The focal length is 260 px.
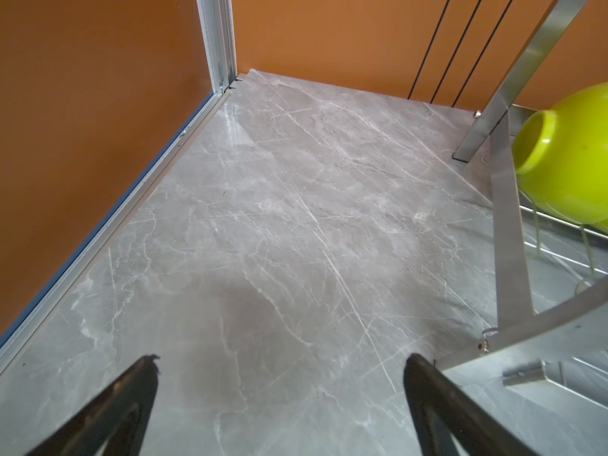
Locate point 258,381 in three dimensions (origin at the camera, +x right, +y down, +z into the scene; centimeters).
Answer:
(-3.3, 10.4, 18.5)

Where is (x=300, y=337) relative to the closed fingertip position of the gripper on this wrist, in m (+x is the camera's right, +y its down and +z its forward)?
(0.004, 0.033, 0.109)

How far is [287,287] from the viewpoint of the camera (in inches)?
8.96

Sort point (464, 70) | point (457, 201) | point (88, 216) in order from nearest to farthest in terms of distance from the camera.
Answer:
point (88, 216) < point (457, 201) < point (464, 70)

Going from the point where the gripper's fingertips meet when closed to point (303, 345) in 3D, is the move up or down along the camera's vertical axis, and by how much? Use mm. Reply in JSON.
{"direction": "down", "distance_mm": 37}

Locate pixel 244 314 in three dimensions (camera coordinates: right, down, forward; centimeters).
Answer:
(-5.1, 6.7, 21.0)

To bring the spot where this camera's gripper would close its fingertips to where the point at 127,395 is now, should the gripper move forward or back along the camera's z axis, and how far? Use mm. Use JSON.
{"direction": "back", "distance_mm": 26}

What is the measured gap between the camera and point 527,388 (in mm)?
153

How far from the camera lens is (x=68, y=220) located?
238 millimetres

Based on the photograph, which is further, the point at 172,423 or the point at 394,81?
the point at 394,81

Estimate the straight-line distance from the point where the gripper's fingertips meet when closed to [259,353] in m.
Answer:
0.111

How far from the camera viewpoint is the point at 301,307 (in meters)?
0.219

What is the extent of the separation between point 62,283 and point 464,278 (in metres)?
0.364

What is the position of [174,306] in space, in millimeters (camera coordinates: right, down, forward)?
(-110, 62, 207)

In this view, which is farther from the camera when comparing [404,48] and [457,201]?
[404,48]

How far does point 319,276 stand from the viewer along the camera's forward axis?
23.7 centimetres

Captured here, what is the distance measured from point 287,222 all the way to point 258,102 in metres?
0.227

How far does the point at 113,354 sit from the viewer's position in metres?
0.182

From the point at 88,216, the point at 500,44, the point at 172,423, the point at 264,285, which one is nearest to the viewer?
the point at 172,423

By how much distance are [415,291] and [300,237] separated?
114 mm

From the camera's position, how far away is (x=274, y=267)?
0.237m

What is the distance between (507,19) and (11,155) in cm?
58.0

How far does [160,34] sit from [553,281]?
0.510 m

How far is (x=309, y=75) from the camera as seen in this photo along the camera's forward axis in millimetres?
463

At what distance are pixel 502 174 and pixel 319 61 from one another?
0.336 meters

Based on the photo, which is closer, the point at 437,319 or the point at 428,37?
the point at 437,319

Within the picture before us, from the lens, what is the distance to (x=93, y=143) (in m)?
0.251
